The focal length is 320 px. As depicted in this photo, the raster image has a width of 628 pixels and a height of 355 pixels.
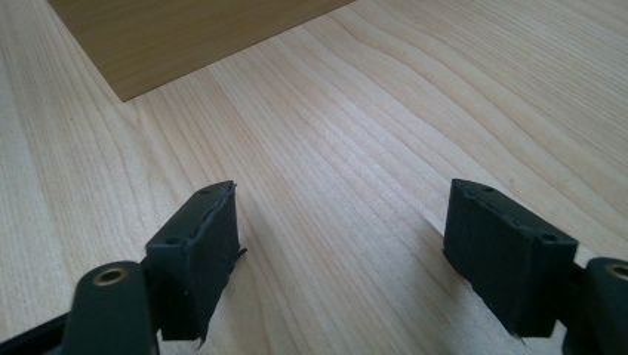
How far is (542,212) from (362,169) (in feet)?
0.207

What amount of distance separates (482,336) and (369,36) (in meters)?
0.134

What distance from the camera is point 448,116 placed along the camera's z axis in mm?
132

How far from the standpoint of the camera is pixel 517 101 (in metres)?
0.135

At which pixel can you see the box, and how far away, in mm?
[193, 37], 134 mm

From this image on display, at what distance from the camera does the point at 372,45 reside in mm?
154

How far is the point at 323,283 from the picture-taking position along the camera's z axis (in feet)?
0.321

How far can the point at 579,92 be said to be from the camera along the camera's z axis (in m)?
0.138

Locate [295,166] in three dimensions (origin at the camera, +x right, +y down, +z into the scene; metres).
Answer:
(-0.007, -0.004, 0.120)

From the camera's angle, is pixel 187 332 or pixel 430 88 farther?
pixel 430 88

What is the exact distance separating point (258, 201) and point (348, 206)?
31 millimetres

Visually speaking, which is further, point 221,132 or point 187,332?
point 221,132

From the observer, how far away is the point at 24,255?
103 mm

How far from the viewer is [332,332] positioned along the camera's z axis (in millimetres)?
91

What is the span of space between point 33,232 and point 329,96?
118 mm

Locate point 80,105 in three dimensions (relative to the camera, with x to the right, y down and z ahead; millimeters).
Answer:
(-99, -31, 136)

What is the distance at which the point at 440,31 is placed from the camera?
0.159 meters

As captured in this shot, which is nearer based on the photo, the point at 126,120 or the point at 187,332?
the point at 187,332
